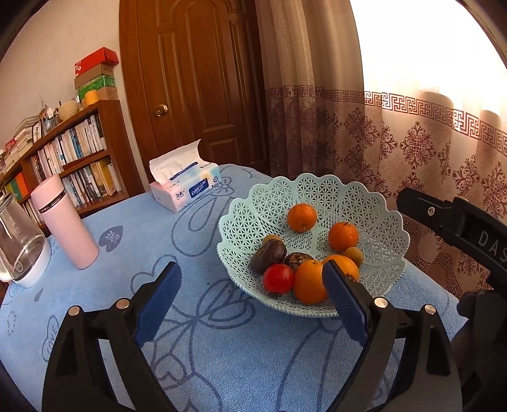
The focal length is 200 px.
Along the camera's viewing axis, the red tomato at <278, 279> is 16.0 cm out.
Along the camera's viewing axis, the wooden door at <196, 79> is 89.7 cm out.
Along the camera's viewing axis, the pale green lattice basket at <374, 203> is 22.7 cm out.
